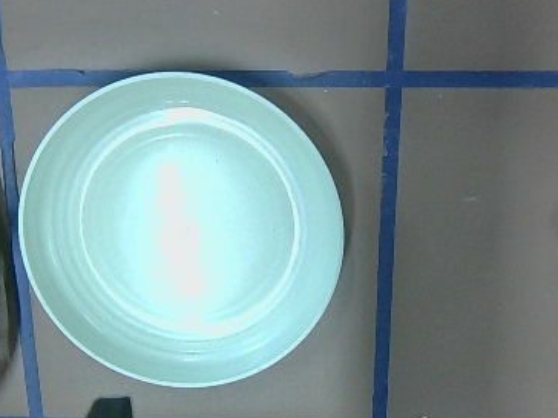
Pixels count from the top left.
The breadth of the plate is about 20 centimetres.
